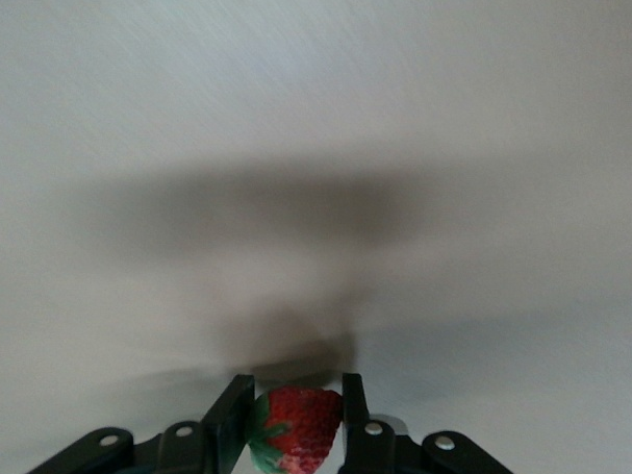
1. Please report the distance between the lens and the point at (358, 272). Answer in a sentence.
I'd estimate 13.8 centimeters.
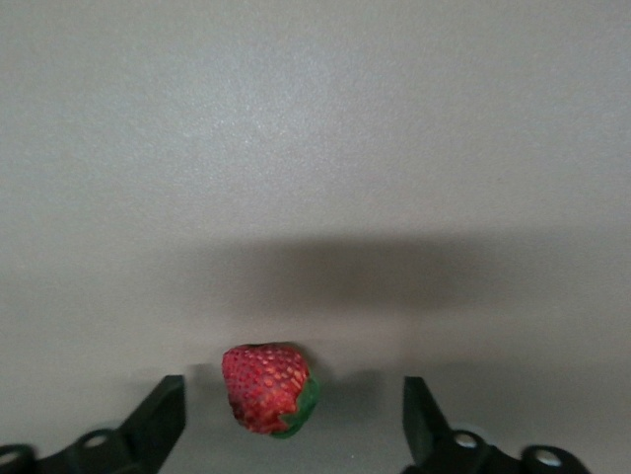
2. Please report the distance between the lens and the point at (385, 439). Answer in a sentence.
I'd estimate 15.8 centimeters.
